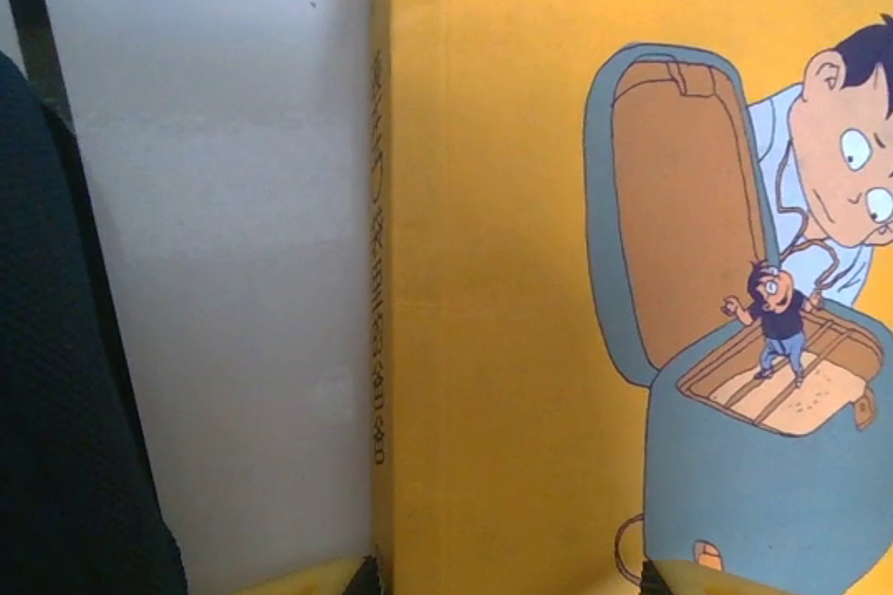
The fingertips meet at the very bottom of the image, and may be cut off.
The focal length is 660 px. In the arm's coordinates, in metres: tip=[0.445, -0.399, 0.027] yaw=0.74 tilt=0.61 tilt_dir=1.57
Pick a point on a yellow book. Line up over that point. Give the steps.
Yellow book: at (502, 382)
Spot straight below the gripper: (501, 584)
Error right in the picture ≈ 0.000 m
Error up in the picture ≈ 0.030 m
Picture right, in the arm's axes = (cos(yaw), sin(yaw)) = (cos(0.74), sin(0.74)) = (0.738, 0.674)
Picture up, in the arm's axes = (-sin(yaw), cos(yaw)) = (-0.674, 0.738)
Move = error right · picture right + error up · picture up = 0.000 · (0.738, 0.674) + 0.030 · (-0.674, 0.738) = (-0.020, 0.022) m
Goal = tip + move = (0.445, -0.399) + (-0.020, 0.022) = (0.425, -0.377) m
Length of the move = √((-0.020)² + 0.022²) = 0.030 m
Lined up before moving (within 0.02 m)? 0.030 ≥ 0.02, so no
